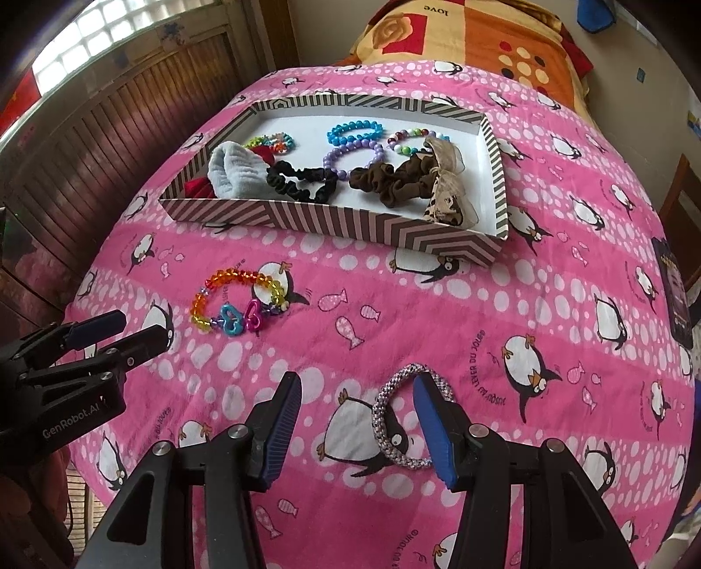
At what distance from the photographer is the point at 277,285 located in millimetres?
196

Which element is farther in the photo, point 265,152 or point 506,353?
point 265,152

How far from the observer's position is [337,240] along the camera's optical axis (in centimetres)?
21.1

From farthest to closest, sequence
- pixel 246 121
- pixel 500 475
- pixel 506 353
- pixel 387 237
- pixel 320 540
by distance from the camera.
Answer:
1. pixel 246 121
2. pixel 387 237
3. pixel 506 353
4. pixel 320 540
5. pixel 500 475

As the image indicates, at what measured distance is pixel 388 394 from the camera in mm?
156

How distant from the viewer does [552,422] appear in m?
0.14

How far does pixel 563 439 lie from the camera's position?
0.13 m

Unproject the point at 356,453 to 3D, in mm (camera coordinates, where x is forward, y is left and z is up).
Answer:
(145, -2, -85)

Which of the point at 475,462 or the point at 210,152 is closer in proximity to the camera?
the point at 475,462

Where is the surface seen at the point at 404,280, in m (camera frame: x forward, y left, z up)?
(0.190, -0.037, 0.021)

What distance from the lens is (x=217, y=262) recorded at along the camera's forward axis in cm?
21.4

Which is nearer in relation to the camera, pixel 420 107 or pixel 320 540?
pixel 320 540

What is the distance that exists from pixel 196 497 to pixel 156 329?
120mm

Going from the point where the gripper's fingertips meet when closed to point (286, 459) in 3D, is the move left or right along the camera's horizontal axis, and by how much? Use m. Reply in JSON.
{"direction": "left", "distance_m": 0.042}

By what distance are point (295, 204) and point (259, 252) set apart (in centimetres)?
5.5

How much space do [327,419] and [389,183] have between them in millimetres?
185

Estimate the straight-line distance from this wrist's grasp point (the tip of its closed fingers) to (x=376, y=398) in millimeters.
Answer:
34

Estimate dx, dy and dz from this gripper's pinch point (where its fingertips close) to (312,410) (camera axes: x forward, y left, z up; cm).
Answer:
(2.9, 2.6, -2.5)

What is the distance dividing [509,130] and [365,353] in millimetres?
369

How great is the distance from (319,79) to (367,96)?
20.8cm

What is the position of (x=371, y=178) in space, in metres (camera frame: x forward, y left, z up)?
(0.207, -0.016, 0.110)

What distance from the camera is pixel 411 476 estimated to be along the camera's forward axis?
0.445 feet

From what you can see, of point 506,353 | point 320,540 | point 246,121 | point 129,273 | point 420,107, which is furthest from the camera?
point 246,121

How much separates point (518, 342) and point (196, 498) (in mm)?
253

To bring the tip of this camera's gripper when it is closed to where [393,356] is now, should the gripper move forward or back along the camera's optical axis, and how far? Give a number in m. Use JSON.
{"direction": "forward", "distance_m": 0.039}

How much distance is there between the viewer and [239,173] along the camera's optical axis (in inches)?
7.64

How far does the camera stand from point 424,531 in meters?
0.12
